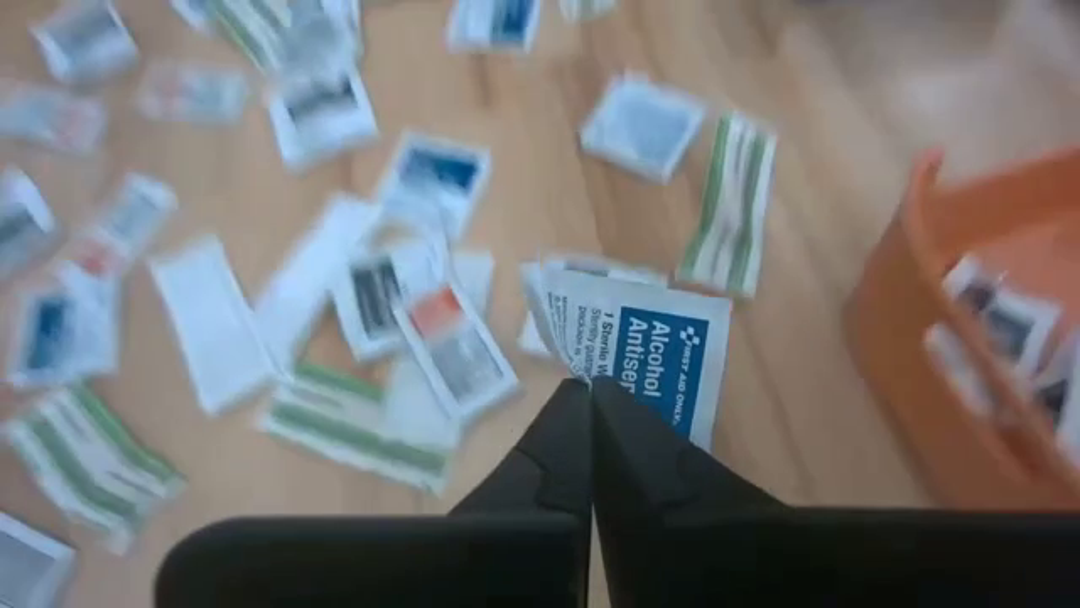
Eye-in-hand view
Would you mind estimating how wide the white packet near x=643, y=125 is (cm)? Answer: 5.0 cm.
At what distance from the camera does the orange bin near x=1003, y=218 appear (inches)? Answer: 8.5 in.
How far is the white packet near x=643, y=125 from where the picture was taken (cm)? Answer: 27.0 cm.
